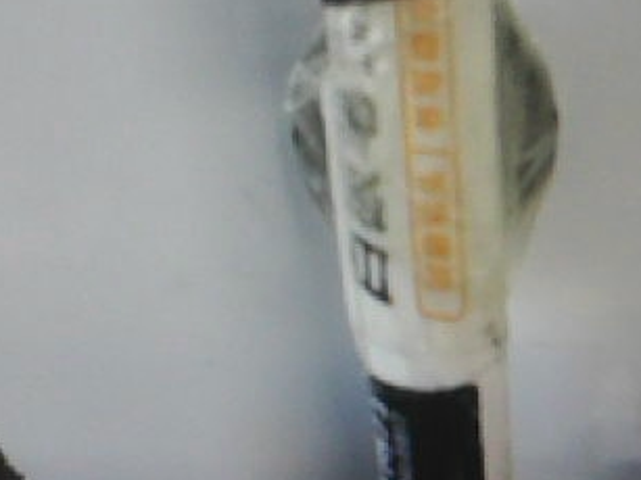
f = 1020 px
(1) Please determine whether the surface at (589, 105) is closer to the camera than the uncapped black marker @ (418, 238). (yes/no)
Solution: no
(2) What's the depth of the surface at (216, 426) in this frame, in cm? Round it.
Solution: 14 cm
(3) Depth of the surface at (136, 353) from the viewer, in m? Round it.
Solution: 0.14 m
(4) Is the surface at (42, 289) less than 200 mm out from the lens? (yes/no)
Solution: yes
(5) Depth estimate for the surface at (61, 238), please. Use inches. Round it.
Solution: 5 in
